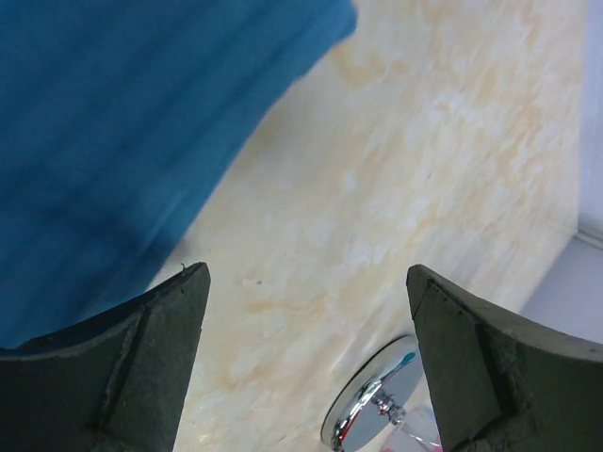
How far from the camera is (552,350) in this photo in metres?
0.065

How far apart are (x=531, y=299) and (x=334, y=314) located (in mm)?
843

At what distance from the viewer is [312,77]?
15.3 centimetres

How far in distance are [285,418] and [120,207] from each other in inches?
9.86

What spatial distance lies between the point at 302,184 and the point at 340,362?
0.193m

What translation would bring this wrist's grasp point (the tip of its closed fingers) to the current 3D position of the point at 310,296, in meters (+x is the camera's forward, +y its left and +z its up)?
(0.083, -0.002, -0.025)

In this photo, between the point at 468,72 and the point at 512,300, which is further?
the point at 512,300

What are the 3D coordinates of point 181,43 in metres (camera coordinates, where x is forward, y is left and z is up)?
(0.095, 0.033, 0.048)

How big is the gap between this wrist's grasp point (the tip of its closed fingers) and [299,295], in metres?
0.078

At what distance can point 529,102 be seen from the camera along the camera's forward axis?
1.025 feet

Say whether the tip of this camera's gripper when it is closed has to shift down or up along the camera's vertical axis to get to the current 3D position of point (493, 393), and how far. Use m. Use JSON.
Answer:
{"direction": "down", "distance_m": 0.018}

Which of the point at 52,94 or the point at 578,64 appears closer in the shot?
the point at 52,94

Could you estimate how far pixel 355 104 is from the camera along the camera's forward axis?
0.583 feet

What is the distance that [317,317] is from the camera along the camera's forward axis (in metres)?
0.251

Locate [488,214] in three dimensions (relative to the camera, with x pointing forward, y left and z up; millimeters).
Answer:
(378, -188, 13)

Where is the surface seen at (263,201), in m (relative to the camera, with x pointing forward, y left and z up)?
(0.169, 0.020, 0.011)

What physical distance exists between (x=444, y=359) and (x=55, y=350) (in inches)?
3.88

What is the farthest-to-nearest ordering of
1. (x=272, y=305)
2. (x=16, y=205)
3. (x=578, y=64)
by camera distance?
(x=578, y=64), (x=272, y=305), (x=16, y=205)

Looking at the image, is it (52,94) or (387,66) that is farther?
(387,66)

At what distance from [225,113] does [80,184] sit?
0.045 metres

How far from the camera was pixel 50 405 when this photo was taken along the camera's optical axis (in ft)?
0.198

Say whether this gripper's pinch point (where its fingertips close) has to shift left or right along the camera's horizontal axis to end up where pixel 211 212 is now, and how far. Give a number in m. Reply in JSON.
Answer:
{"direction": "left", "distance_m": 0.040}

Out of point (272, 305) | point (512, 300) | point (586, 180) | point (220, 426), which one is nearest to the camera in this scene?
point (272, 305)

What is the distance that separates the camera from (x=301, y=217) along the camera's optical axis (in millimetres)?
191

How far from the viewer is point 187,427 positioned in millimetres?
214

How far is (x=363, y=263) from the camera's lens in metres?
0.257

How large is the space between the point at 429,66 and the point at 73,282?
0.195 metres
